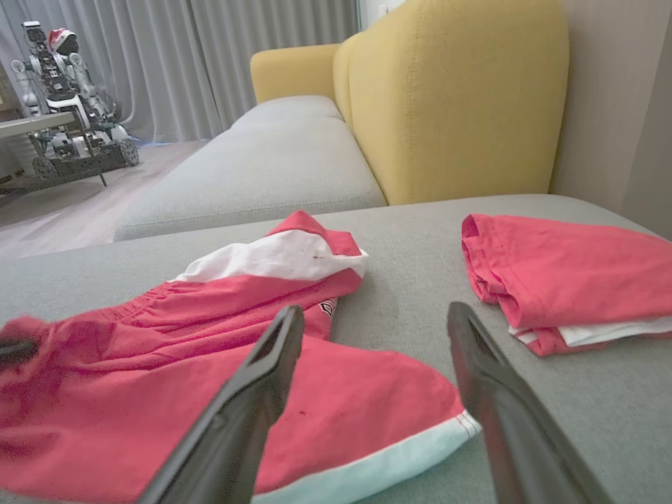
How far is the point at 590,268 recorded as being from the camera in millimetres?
285

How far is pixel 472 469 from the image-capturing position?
0.20m

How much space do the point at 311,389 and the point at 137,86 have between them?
435.1 cm

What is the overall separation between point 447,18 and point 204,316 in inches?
22.75

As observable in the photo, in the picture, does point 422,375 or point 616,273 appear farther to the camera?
point 616,273

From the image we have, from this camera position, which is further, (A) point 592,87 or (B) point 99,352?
(A) point 592,87

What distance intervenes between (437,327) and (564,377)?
9.6 cm

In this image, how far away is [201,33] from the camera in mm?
3522

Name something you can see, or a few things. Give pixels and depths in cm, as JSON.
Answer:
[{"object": "yellow backrest", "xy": [455, 94], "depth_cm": 60.1}, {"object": "garment", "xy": [194, 386], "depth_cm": 21.0}]

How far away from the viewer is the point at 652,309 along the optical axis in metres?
0.24

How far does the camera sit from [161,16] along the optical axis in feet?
11.29

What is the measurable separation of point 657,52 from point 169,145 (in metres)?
4.00

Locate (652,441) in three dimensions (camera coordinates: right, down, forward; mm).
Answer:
(191, 115, 197)

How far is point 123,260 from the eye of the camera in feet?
1.56

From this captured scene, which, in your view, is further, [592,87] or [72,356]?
[592,87]

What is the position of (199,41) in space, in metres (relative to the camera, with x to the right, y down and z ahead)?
(-1.297, -2.008, 3.553)

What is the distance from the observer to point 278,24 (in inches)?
138.70

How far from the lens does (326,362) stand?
0.21m
